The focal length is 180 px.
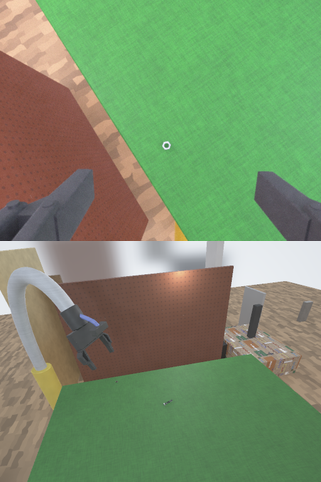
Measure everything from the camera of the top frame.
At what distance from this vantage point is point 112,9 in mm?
278

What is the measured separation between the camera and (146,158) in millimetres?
241

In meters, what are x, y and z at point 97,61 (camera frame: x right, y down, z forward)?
(-0.092, -0.086, 0.267)

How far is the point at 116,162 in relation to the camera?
3.476 feet

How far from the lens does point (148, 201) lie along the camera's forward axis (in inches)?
39.87

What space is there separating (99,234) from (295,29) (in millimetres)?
681

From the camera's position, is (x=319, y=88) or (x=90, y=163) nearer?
(x=319, y=88)

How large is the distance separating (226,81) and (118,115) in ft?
0.51

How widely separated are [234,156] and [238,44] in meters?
0.15

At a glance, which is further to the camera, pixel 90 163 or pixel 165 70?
pixel 90 163

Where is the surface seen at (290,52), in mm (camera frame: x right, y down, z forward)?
(174, -90, 245)

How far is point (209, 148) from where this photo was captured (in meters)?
0.24

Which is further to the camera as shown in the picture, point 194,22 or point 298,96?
point 194,22

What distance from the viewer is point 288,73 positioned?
24.1cm

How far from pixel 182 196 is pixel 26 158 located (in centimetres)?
46.4

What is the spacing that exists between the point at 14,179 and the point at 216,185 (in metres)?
0.45

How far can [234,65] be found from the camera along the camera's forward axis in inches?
9.81

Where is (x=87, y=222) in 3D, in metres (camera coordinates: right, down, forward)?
(-0.218, 0.307, 0.550)

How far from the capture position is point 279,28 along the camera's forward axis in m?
0.25

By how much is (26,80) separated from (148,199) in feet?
2.66

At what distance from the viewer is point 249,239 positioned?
0.22m
